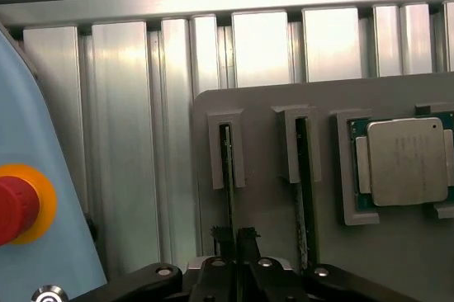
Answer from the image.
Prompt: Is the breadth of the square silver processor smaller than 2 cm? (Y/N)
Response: N

